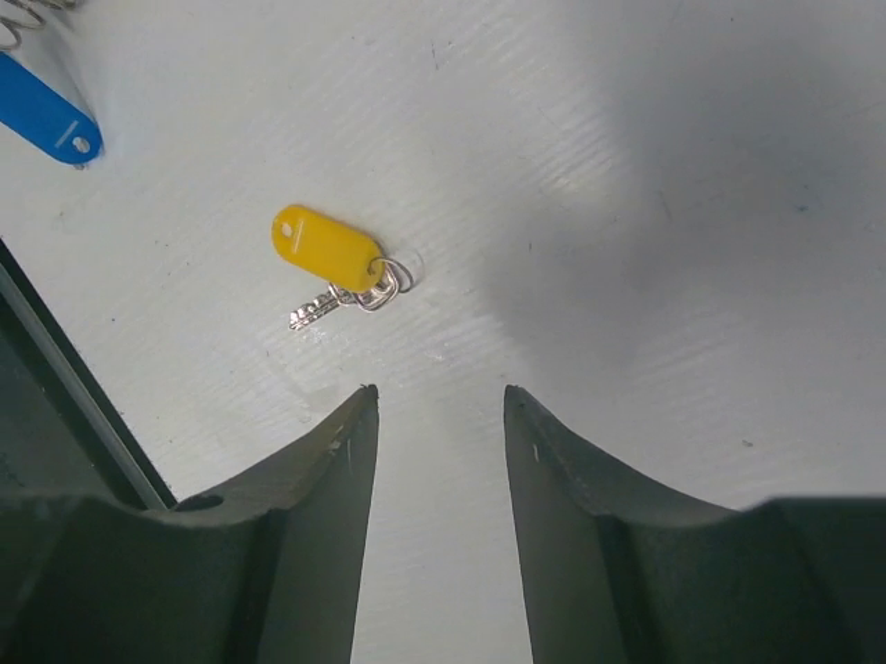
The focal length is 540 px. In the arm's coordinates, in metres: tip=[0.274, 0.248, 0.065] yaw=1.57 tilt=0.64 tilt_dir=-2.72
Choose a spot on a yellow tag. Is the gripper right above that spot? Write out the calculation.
Yellow tag: at (312, 241)
Where the gripper would land: (486, 343)
Gap right in the image ≈ -0.065 m
Gap up in the image ≈ 0.036 m
Image right, in the arm's axes = (cos(yaw), sin(yaw)) = (cos(1.57), sin(1.57)) = (0.001, 1.000)
Image up, in the arm's axes = (-sin(yaw), cos(yaw)) = (-1.000, 0.001)
Move = gap right × image right + gap up × image up = -0.065 × (0.001, 1.000) + 0.036 × (-1.000, 0.001) = (-0.036, -0.065) m
Goal = tip + move = (0.274, 0.248) + (-0.036, -0.065) = (0.238, 0.183) m
Distance to move = √((-0.036)² + (-0.065)²) = 0.074 m
Lined up (within 0.02 m)? 0.074 ≥ 0.02, so no
